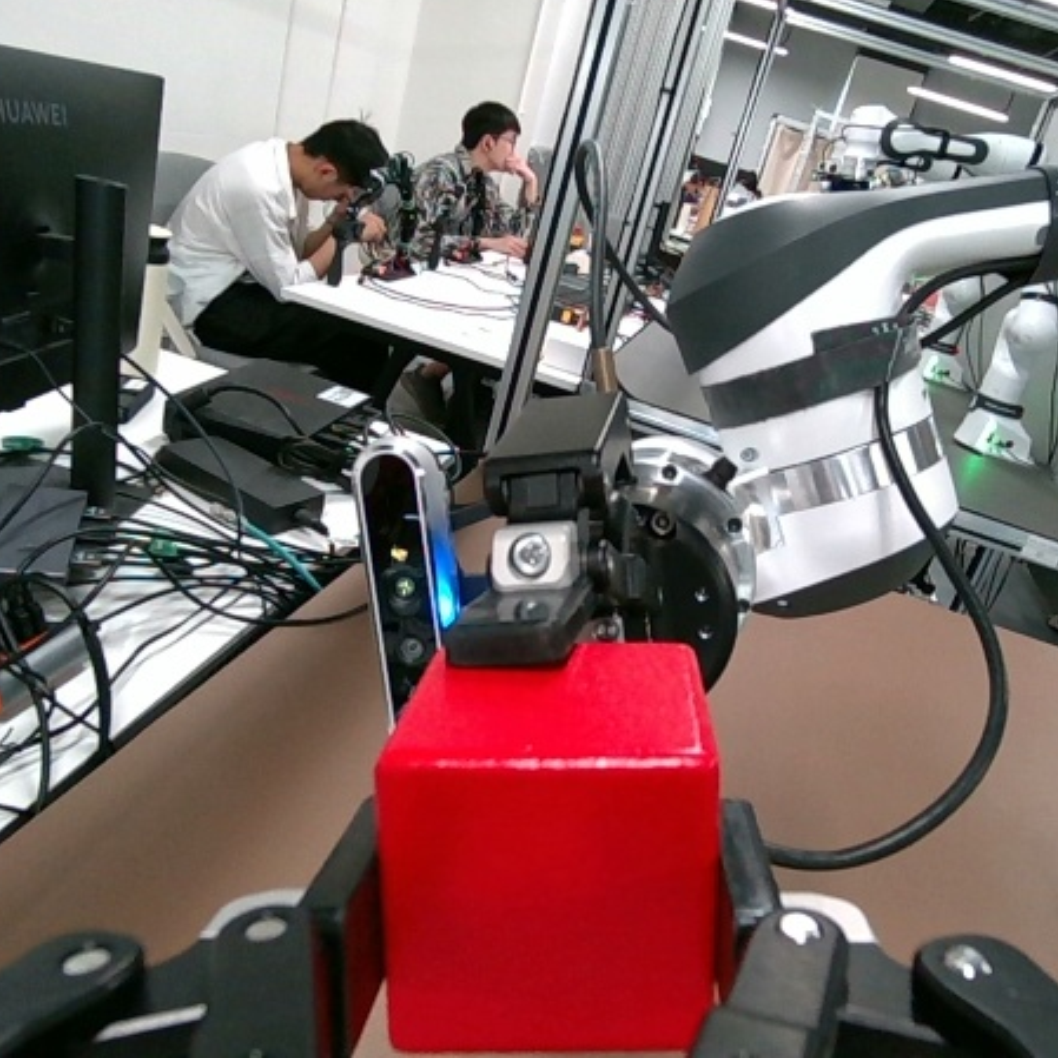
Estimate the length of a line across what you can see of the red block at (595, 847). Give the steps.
Physical size ≈ 4.7 cm
Opposite edges: (378, 847), (717, 847)
Size in pixels = 717 - 378 = 339 px
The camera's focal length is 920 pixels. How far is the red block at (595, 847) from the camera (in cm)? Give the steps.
Depth = focal length * physical size / size in pixels = 920 * 4.7 / 339 = 12.8 cm
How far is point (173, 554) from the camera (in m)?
0.889
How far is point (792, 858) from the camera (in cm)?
44.8
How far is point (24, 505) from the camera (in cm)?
85.9
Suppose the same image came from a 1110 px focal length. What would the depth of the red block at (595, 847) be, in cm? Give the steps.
Depth = focal length * physical size / size in pixels = 1110 * 4.7 / 339 = 15.4 cm
